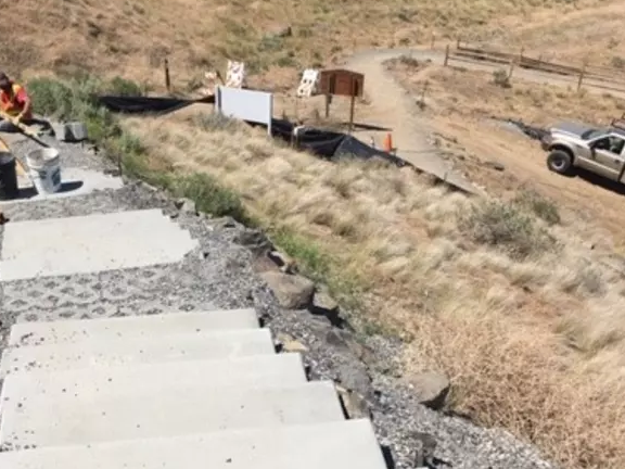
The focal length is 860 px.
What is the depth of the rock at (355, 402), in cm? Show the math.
Edge pixels: (336, 387), (369, 418)
Physical size ≈ 37.8 cm
Size in the image = √((369 - 336)² + (418 - 387)²) = 45 px
Depth = focal length · physical size / size in the image = 860 · 37.8 / 45 = 722.4 cm
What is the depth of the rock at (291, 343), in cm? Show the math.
Edge pixels: (275, 341), (308, 349)
Physical size ≈ 32.5 cm
Size in the image = √((308 - 275)² + (349 - 341)²) = 34 px
Depth = focal length · physical size / size in the image = 860 · 32.5 / 34 = 822.1 cm
